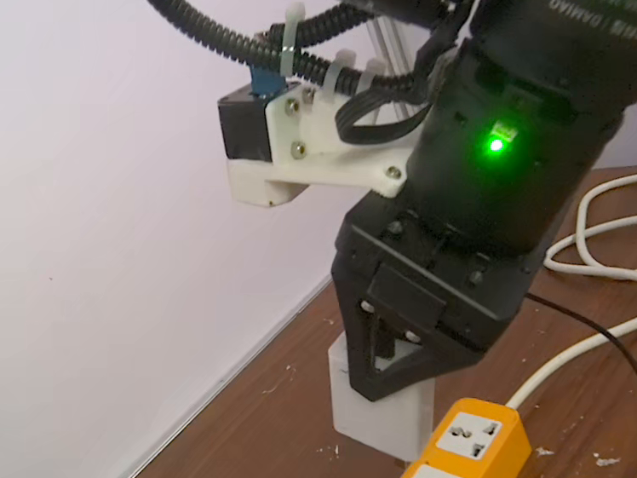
Q1. Of point <527, 131> and point <37, 244>, is the latter farther from the camera?
A) Yes B) No
A1. A) Yes

Q2. Of point <106, 60> and point <469, 145>, is the latter farther from the camera?
A) No B) Yes
A2. A) No

Q3. Of point <59, 158> and point <208, 340>, is the latter farther from the camera?
A) No B) Yes
A3. B) Yes

Q4. At what distance from the camera does point <406, 3> appear?
A) 36.7 centimeters B) 3.8 centimeters C) 8.0 centimeters D) 17.2 centimeters
A4. D) 17.2 centimeters

Q5. Checking: how far is point <527, 131> from point <208, 340>?
A) 80.3 centimeters B) 51.4 centimeters
A5. B) 51.4 centimeters

